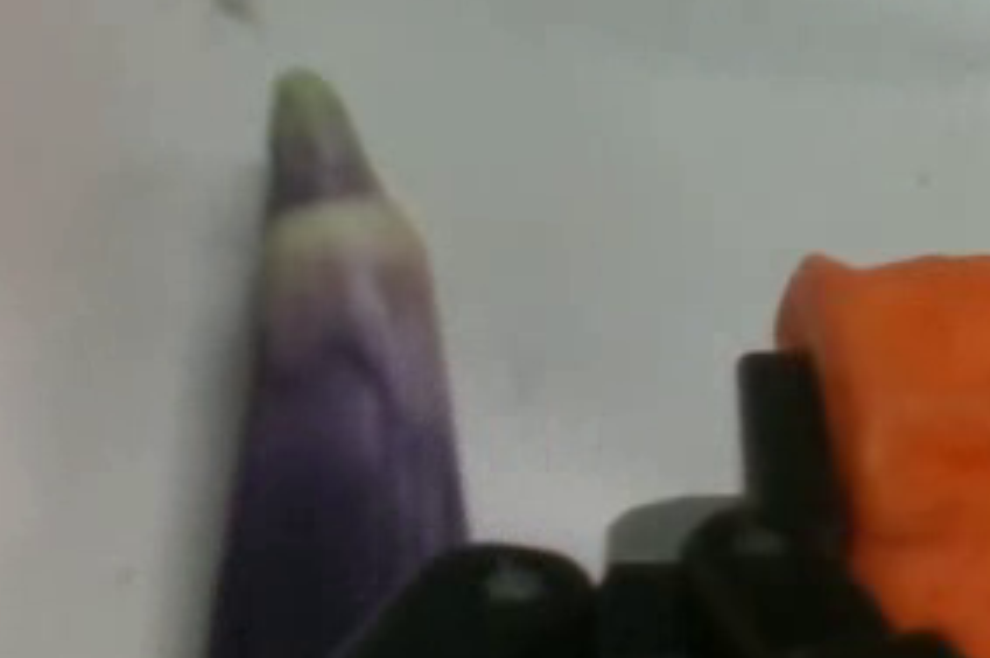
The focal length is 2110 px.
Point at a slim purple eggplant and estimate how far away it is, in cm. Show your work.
Pixel: (344, 491)
Endpoints: (244, 431), (456, 456)
Apparent size = sqrt((456 - 244)^2 + (456 - 431)^2) = 213 px
True size: about 2.6 cm
Depth = focal length * true size / apparent size = 2110 * 2.6 / 213 = 25.8 cm
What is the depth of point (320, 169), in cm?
26.0
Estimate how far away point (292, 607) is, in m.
0.244
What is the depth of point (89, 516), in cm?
27.8
